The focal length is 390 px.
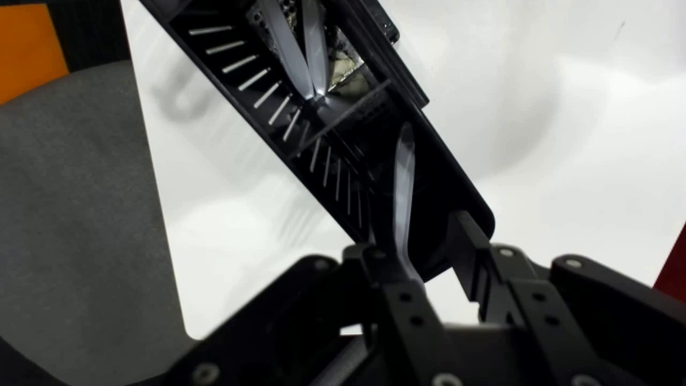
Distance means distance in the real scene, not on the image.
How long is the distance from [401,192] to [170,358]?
2.137 ft

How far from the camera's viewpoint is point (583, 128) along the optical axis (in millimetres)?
290

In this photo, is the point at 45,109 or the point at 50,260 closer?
the point at 45,109

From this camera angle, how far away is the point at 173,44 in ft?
0.843

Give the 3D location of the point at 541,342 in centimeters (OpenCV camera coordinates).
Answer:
(4.0, 3.0, 8.0)

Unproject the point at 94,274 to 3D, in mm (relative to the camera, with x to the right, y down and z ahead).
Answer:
(-400, 127, 626)

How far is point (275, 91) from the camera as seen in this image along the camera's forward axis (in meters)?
0.221

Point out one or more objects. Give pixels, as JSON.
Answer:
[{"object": "divider", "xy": [348, 116]}]

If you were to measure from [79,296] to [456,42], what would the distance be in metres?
0.684

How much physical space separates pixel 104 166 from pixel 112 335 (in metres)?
0.302

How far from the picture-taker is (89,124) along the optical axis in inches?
21.45

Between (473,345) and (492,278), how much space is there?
0.033 m

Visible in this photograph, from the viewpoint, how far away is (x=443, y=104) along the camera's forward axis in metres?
0.280

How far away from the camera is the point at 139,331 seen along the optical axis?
67.0 cm

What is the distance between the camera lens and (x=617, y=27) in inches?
10.33

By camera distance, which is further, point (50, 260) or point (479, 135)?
point (50, 260)

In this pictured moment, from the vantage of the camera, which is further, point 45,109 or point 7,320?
point 7,320

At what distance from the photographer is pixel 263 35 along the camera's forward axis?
243 mm
